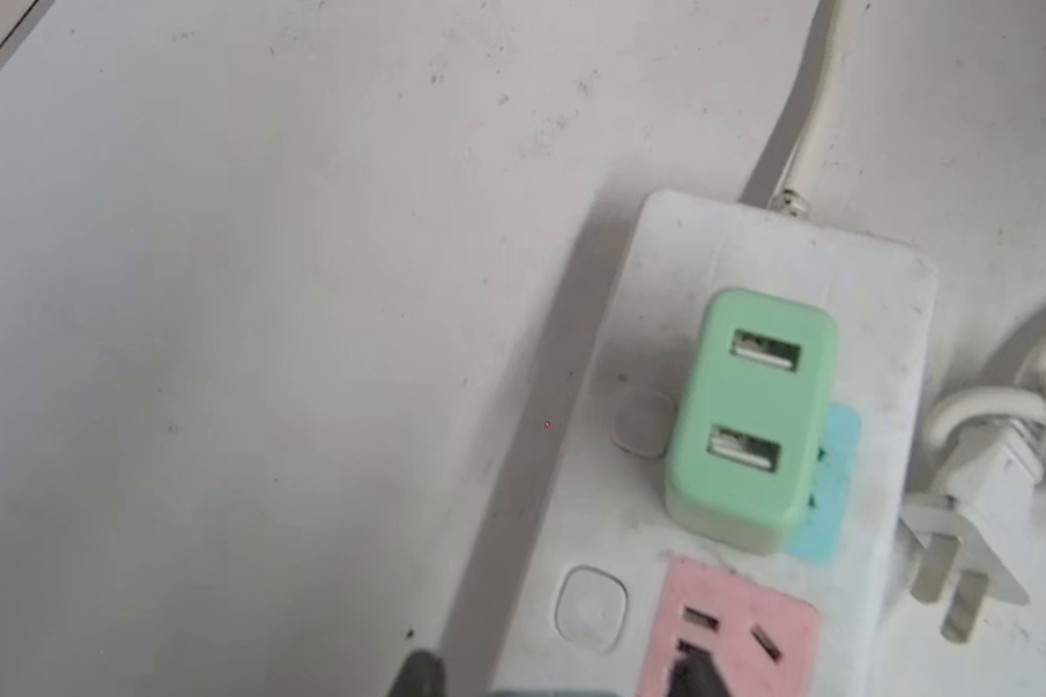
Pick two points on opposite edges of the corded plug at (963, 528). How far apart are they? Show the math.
Physical size ≈ 2.8 cm
Opposite edges: (901, 522), (1030, 536)
Size in pixels = sqrt((1030 - 901)^2 + (536 - 522)^2) = 130 px
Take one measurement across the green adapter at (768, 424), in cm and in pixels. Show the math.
Physical size ≈ 2.5 cm
Opposite edges: (681, 405), (821, 436)
Size in pixels = sqrt((821 - 681)^2 + (436 - 405)^2) = 143 px
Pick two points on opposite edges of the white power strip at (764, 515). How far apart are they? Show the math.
Physical size ≈ 7.8 cm
Opposite edges: (559, 457), (894, 552)
Size in pixels = sqrt((894 - 559)^2 + (552 - 457)^2) = 348 px
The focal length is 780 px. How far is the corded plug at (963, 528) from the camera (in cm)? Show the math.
Depth = focal length * physical size / size in pixels = 780 * 2.8 / 130 = 16.8 cm
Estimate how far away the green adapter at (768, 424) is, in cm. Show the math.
Depth = focal length * physical size / size in pixels = 780 * 2.5 / 143 = 13.6 cm
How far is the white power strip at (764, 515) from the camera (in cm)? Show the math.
Depth = focal length * physical size / size in pixels = 780 * 7.8 / 348 = 17.5 cm
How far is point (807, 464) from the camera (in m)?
0.138
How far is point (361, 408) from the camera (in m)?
0.241
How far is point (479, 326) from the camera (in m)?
0.243
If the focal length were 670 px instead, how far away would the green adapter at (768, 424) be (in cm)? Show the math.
Depth = focal length * physical size / size in pixels = 670 * 2.5 / 143 = 11.7 cm
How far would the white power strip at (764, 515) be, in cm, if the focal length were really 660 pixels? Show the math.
Depth = focal length * physical size / size in pixels = 660 * 7.8 / 348 = 14.8 cm
